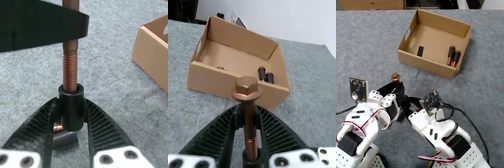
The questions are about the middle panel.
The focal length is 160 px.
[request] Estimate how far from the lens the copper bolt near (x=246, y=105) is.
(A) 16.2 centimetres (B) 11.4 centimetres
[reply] B
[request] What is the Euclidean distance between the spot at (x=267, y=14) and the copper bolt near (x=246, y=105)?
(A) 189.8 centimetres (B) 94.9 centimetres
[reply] B
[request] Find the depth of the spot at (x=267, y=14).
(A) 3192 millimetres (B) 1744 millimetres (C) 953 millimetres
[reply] C
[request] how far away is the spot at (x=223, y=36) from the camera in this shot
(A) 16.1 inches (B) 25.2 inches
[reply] A
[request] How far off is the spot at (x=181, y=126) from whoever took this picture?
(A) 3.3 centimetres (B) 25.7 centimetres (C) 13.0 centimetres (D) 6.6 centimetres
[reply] B
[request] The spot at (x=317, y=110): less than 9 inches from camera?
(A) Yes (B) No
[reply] B
